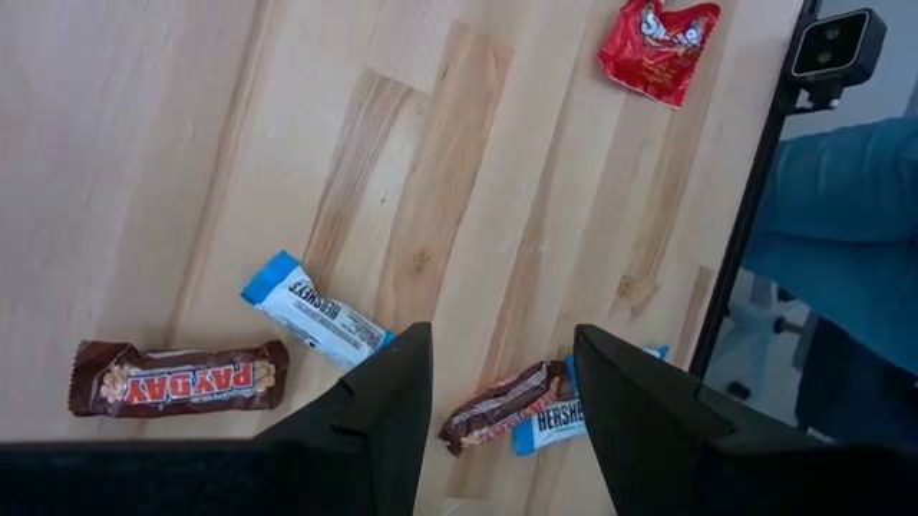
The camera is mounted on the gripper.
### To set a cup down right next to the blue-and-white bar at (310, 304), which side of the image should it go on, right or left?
left

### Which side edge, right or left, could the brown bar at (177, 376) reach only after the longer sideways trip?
right

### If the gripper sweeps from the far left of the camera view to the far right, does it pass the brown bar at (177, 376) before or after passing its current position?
before

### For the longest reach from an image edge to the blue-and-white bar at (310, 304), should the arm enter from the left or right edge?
right

